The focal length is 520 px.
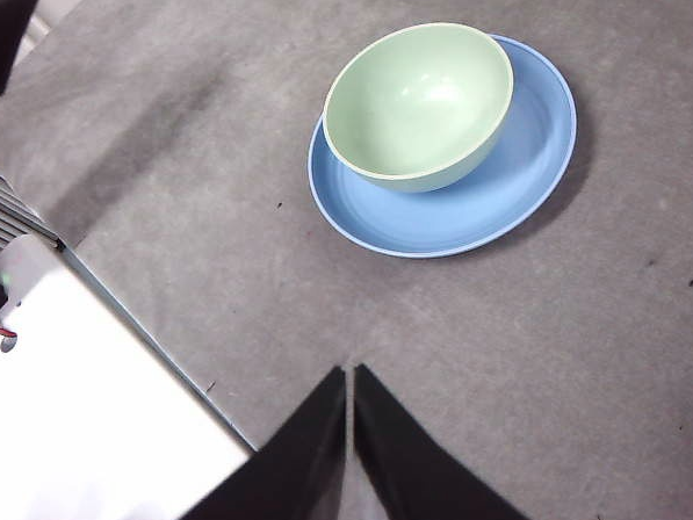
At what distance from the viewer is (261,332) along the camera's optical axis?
399 millimetres

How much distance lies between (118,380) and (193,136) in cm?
23.8

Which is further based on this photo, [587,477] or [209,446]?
[209,446]

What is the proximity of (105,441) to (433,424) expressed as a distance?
25.2 cm

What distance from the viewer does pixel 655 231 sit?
0.334 m

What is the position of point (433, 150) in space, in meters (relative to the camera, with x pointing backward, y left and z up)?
(-0.409, -0.068, 0.086)

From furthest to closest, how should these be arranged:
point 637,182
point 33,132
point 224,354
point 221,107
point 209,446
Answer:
point 33,132, point 221,107, point 224,354, point 209,446, point 637,182

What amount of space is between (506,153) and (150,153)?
34.3 cm

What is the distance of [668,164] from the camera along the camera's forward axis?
1.144 feet

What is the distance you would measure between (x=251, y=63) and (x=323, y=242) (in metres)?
0.230

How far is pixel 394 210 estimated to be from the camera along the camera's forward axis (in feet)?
1.317

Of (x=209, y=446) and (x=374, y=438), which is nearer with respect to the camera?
(x=374, y=438)

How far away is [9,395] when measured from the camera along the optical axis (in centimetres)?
45.4

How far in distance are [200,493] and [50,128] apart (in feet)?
1.489

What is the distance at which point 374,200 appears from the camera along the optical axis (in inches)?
16.15

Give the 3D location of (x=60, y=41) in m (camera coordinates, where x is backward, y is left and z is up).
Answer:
(-0.667, 0.363, 0.279)

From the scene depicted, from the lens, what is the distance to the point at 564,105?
367mm

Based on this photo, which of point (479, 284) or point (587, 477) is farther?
point (479, 284)

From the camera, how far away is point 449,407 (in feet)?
1.088

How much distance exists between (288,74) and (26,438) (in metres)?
0.391

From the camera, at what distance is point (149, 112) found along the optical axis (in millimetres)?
550

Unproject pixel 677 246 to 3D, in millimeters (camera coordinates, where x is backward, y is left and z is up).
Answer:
(-326, -205, 8)

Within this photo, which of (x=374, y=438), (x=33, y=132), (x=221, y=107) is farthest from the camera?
(x=33, y=132)
